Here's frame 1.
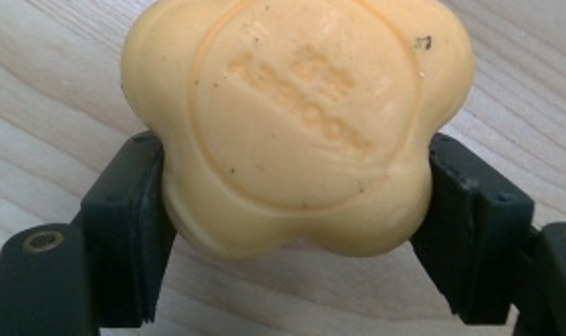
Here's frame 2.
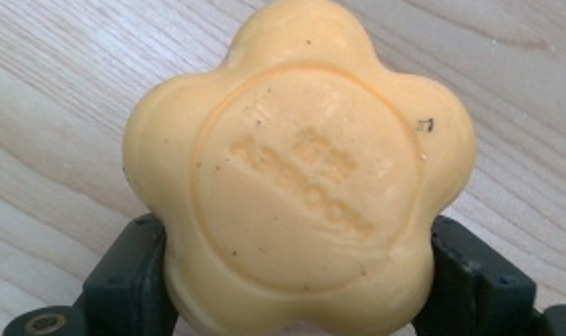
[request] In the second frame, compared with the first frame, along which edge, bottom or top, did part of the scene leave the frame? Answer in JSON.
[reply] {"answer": "bottom"}
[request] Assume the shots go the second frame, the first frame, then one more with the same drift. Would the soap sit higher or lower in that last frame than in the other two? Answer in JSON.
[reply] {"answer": "higher"}
